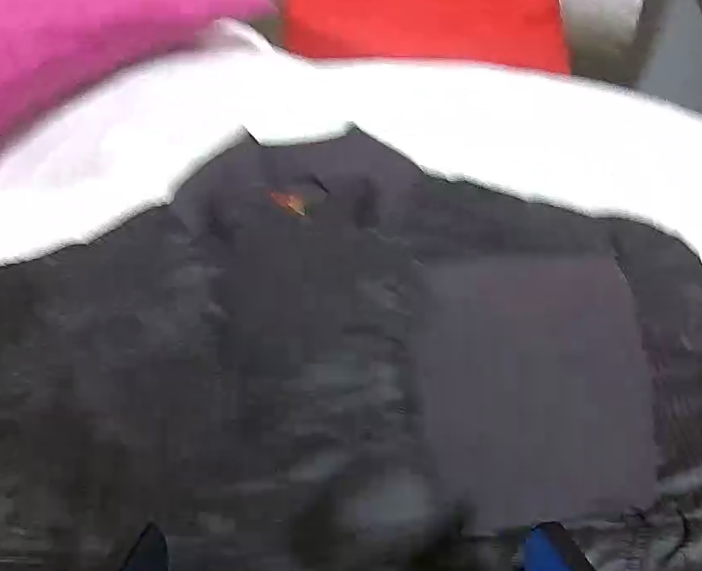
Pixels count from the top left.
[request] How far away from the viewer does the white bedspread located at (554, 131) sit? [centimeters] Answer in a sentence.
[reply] The white bedspread located at (554, 131) sits about 47.9 cm away.
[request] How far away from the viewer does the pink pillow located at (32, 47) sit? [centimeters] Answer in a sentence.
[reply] The pink pillow located at (32, 47) sits about 36.1 cm away.
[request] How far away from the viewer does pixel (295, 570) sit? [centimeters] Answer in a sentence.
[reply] Pixel (295, 570) sits about 17.9 cm away.
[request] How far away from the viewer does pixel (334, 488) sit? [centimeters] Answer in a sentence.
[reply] Pixel (334, 488) sits about 20.2 cm away.
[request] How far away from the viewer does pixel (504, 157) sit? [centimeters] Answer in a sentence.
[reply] Pixel (504, 157) sits about 43.6 cm away.
